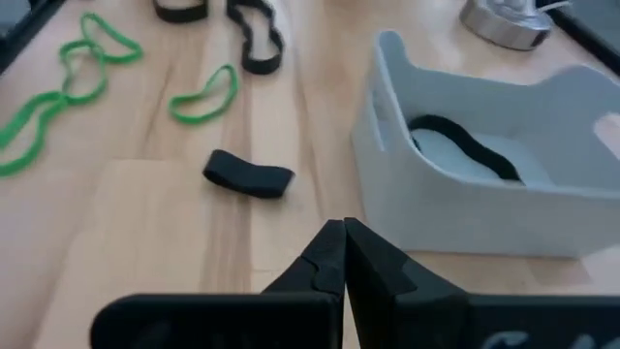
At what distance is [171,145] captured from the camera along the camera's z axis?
0.218 m

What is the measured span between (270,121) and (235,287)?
13.4 cm

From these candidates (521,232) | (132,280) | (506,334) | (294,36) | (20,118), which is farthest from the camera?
(294,36)

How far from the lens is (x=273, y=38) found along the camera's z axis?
333 millimetres

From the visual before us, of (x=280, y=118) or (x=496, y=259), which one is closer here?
(x=496, y=259)

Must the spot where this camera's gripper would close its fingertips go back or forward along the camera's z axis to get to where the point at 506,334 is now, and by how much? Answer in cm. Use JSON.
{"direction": "back", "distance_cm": 7.5}

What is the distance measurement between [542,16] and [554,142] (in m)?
0.313

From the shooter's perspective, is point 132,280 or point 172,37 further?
point 172,37

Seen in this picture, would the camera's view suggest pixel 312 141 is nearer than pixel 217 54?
Yes

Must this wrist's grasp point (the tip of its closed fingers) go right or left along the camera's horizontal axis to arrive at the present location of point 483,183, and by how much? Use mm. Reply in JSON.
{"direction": "right", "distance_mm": 68}

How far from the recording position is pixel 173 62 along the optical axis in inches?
10.91

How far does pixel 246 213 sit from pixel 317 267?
0.134 m

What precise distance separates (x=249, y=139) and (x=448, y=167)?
16.2 cm

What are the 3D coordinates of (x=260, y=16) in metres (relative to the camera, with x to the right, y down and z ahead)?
(-0.059, -0.184, 0.361)

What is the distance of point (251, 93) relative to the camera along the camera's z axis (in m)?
0.270

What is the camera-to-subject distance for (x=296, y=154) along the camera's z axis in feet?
0.774

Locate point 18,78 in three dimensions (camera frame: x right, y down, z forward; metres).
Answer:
(-0.215, -0.072, 0.229)

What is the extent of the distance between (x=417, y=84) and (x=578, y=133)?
5.34 inches

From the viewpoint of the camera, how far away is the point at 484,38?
1.475ft

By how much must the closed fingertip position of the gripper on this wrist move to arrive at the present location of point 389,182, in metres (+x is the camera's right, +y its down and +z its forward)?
(0.032, -0.015, 0.062)

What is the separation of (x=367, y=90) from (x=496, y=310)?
0.196 meters

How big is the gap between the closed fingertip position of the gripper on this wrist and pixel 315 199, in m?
0.105

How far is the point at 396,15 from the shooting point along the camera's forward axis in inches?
17.37

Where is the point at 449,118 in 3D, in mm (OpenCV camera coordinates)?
(122, -51, 277)

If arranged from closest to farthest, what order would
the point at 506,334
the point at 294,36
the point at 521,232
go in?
the point at 506,334 < the point at 521,232 < the point at 294,36

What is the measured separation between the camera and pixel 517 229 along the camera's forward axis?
0.181 meters

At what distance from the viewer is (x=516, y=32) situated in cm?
43.3
